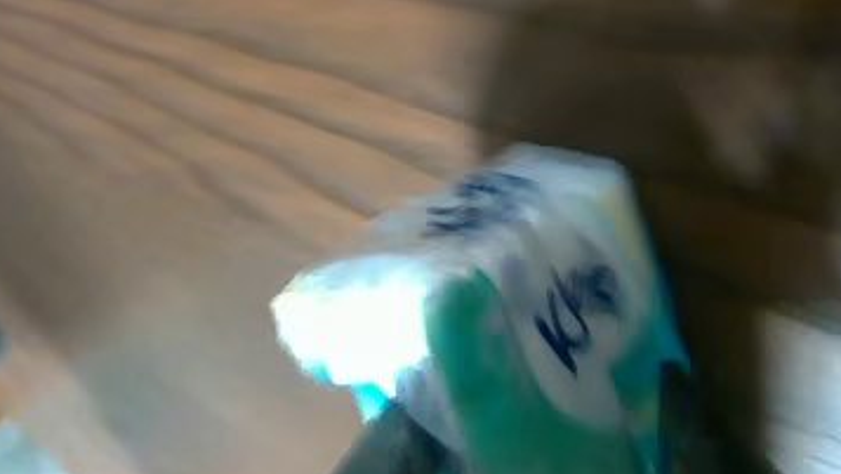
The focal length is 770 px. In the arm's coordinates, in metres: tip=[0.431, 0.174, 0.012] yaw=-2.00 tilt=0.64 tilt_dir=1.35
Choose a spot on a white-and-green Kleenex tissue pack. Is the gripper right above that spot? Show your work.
White-and-green Kleenex tissue pack: pixel (488, 317)
Spot straight below the gripper: (632, 318)
Gap right in the image ≈ 0.001 m
Gap up in the image ≈ 0.026 m
Image right, in the arm's axes = (cos(yaw), sin(yaw)) = (cos(-2.00), sin(-2.00)) = (-0.416, -0.909)
Image up, in the arm's axes = (-sin(yaw), cos(yaw)) = (0.909, -0.416)
Move = gap right · image right + gap up · image up = 0.001 · (-0.416, -0.909) + 0.026 · (0.909, -0.416) = (0.023, -0.012) m
New position = tip + move = (0.431, 0.174) + (0.023, -0.012) = (0.454, 0.162) m
Distance to move = √(0.023² + (-0.012)²) = 0.026 m
Lined up (within 0.02 m)? 0.026 ≥ 0.02, so no
